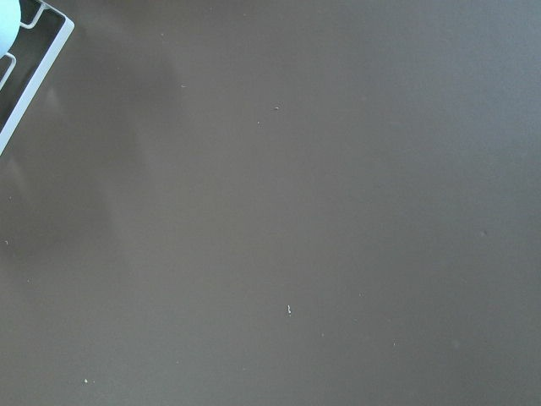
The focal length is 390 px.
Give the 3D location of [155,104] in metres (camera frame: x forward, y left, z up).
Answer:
(0.371, 0.109, 0.095)

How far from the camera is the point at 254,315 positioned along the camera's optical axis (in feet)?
1.234

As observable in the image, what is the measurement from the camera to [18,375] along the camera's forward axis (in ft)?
1.233

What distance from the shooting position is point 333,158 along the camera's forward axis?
0.373 m

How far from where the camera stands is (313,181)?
14.71 inches

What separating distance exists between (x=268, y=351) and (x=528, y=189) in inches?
11.57

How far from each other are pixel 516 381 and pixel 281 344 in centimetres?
23.0

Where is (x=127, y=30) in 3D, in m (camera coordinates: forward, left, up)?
(0.369, 0.135, 0.165)

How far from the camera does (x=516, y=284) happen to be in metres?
0.377

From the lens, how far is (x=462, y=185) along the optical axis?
1.230 feet

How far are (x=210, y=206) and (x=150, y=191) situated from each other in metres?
0.058

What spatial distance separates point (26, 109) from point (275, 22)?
0.249 meters

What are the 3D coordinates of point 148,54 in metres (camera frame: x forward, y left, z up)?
(0.370, 0.115, 0.142)

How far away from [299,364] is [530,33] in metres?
0.386

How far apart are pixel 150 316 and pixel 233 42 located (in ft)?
0.890

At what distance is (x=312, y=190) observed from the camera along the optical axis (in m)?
0.374

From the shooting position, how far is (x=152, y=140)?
372 mm

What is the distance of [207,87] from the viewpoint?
0.371 m
